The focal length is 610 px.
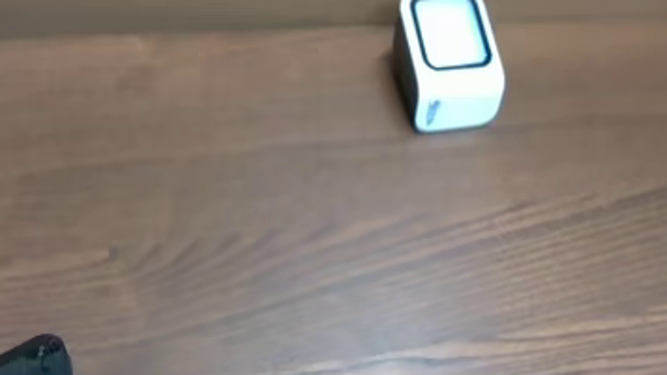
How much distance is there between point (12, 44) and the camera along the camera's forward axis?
0.62 metres

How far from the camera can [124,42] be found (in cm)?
64.0

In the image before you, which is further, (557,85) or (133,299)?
(557,85)

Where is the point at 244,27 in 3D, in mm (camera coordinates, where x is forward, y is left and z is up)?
(671, 97, 177)

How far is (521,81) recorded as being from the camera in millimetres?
658

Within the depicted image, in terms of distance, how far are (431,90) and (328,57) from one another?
0.14 m

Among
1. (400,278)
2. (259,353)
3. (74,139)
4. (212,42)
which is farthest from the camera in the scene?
(212,42)

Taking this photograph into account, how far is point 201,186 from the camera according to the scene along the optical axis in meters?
0.55

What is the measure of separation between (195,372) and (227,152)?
20.1cm

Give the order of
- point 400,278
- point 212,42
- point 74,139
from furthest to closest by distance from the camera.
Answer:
1. point 212,42
2. point 74,139
3. point 400,278

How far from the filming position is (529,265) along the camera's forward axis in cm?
52.5

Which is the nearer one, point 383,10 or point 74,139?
point 74,139

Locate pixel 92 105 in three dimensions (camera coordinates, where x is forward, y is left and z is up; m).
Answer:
(0.588, 0.226, 0.078)

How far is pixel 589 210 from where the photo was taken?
0.56m

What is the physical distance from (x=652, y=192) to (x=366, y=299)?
1.035 feet

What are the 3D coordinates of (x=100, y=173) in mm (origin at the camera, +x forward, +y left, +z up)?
(545, 201, 13)

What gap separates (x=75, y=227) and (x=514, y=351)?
1.204 ft

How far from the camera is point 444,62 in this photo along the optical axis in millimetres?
567

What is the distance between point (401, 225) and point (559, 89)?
0.27 meters

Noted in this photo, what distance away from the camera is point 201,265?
50.2 centimetres

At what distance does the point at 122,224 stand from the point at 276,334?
160mm

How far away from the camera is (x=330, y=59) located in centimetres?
65.2

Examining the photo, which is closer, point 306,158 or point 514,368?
point 514,368
